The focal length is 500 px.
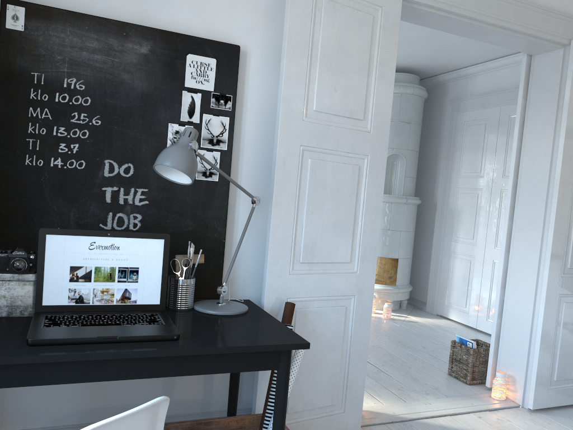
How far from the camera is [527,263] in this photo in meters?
3.27

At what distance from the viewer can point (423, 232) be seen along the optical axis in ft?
20.1

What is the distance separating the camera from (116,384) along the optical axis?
7.29 ft

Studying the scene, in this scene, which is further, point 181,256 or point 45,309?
point 181,256

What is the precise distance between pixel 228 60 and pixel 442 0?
1.28 meters

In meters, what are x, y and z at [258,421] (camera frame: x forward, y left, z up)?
(2.17, 0.12, -0.87)

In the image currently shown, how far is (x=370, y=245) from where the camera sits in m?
2.58

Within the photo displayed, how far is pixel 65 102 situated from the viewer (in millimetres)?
1988

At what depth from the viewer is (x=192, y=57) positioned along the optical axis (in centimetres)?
217

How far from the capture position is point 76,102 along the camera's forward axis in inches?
78.9

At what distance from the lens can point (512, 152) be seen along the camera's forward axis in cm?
342

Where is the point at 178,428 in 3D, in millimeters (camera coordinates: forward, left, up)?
(2033, 441, -835)

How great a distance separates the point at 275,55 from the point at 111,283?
1.30m

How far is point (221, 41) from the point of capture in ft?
7.44

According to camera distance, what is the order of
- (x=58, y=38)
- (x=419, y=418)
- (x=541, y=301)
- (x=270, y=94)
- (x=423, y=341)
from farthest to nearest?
(x=423, y=341) > (x=541, y=301) > (x=419, y=418) > (x=270, y=94) > (x=58, y=38)

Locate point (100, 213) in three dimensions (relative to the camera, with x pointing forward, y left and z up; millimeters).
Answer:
(2075, 778, 44)

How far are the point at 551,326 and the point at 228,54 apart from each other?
2.59 meters

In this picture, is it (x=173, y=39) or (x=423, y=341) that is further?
(x=423, y=341)

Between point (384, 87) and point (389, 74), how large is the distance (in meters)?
0.07

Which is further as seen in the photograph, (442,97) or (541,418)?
(442,97)

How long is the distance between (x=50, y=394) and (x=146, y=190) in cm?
96

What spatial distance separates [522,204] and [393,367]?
153 cm

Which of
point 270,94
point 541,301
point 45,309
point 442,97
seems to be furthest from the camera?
point 442,97
